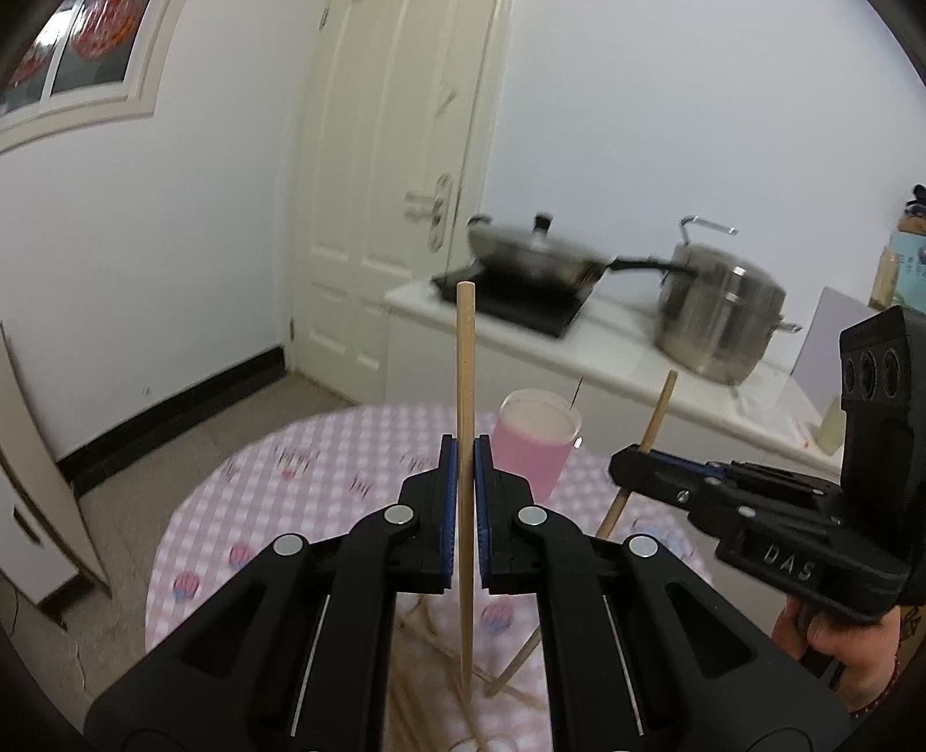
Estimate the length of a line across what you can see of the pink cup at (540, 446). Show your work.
True span: about 7.3 cm
Edge pixels: (495, 426), (567, 458)
Span in pixels = sqrt((567 - 495)^2 + (458 - 426)^2) = 79 px
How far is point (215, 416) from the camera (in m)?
1.28
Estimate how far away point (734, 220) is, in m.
0.69
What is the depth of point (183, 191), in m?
0.92
